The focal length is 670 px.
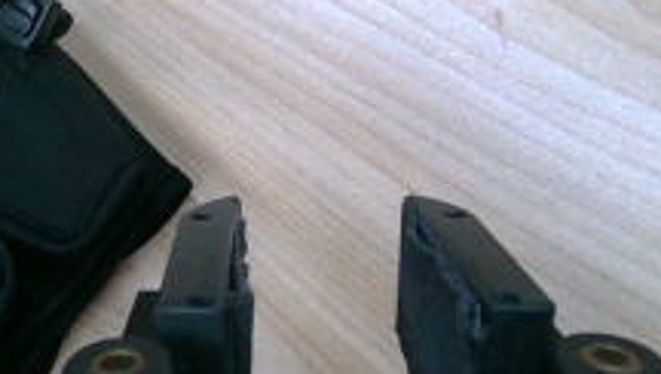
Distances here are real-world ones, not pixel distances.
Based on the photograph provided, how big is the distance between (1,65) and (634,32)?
0.497 ft

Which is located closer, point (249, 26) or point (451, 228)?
point (451, 228)

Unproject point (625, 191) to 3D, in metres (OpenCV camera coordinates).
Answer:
(0.068, 0.001, 0.162)

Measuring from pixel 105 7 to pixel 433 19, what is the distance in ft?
0.281

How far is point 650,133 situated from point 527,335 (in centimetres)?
11.0

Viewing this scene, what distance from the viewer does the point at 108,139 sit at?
0.148 meters

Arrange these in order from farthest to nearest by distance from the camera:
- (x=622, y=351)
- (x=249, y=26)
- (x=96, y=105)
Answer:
(x=249, y=26), (x=96, y=105), (x=622, y=351)

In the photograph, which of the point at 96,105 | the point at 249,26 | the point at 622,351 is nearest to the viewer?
the point at 622,351

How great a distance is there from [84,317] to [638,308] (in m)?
0.130

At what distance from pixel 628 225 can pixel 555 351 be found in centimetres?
9.9

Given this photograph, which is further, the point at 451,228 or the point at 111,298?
the point at 111,298

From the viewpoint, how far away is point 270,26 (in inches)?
6.76

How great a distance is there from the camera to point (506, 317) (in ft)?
0.236

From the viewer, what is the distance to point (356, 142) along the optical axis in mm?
165

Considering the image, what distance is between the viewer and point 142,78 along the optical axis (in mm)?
170

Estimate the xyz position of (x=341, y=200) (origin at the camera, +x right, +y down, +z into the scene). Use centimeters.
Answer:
(0.2, 0.3, 16.2)

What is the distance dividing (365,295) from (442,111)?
1.90 inches

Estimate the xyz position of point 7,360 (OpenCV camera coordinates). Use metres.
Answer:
(-0.074, 0.039, 0.144)

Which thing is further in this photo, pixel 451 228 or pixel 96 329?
pixel 96 329

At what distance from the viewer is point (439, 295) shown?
0.085 m

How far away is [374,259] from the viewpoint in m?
0.159

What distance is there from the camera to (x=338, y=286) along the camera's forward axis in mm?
158

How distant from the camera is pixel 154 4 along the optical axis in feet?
0.571
